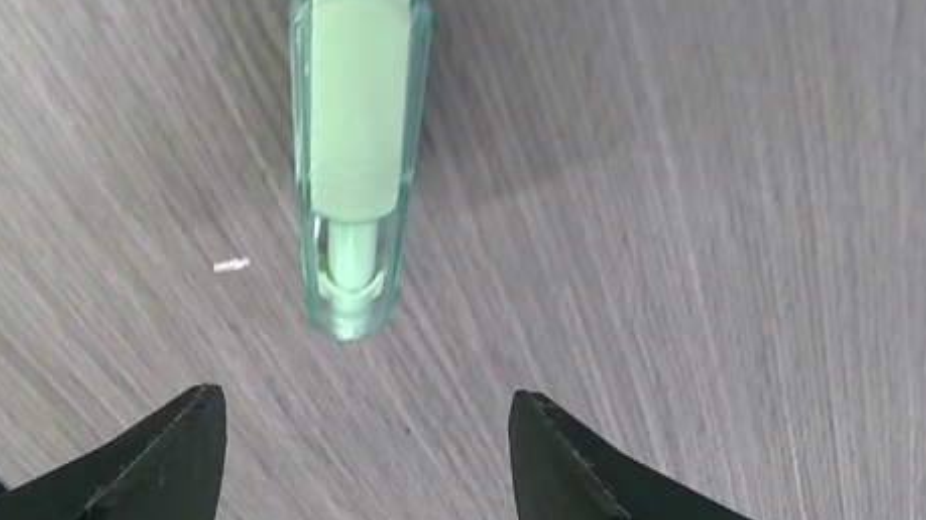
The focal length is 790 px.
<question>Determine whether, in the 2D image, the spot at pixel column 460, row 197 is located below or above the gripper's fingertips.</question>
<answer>In the 2D image, the spot at pixel column 460, row 197 is above the gripper's fingertips.</answer>
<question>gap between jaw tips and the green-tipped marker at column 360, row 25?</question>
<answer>I'd put it at 2.8 inches.</answer>
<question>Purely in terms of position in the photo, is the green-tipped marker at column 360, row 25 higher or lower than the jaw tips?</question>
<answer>In the photo, the green-tipped marker at column 360, row 25 appears higher than the jaw tips.</answer>
